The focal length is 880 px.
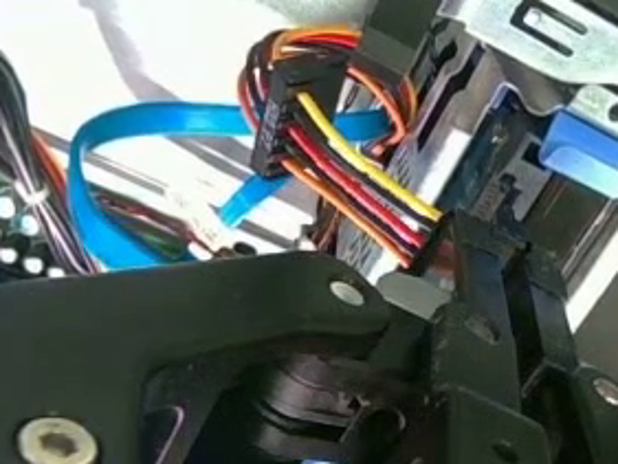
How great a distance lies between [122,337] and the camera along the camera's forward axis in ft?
0.29

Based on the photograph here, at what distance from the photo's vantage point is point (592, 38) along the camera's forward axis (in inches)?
5.51

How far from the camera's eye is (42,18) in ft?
1.05

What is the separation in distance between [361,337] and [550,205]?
0.239ft

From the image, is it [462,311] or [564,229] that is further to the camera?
[564,229]

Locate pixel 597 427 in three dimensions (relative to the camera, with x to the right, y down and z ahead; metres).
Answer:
(0.039, 0.027, 0.113)

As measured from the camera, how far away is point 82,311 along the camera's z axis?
0.09 m

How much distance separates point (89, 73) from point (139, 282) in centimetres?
24.2

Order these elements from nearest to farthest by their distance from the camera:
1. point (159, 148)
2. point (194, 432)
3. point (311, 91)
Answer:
point (194, 432)
point (311, 91)
point (159, 148)

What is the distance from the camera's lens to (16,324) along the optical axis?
85mm

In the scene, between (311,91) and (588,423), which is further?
(311,91)

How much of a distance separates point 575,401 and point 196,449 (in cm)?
5.3

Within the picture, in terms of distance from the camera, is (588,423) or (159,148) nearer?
(588,423)

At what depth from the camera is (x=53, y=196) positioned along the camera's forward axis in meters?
0.26

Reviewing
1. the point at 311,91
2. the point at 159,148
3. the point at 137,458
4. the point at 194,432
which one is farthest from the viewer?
the point at 159,148

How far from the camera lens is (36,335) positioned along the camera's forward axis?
0.278 ft

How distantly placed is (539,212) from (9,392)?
0.12 m

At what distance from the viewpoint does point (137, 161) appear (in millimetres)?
337

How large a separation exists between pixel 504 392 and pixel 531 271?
0.147 ft

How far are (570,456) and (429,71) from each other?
12.0cm

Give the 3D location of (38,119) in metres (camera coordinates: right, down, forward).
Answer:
(-0.095, -0.039, 0.333)

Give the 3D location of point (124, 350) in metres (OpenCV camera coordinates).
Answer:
(-0.018, 0.012, 0.088)

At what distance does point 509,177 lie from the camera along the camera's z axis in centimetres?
16.8
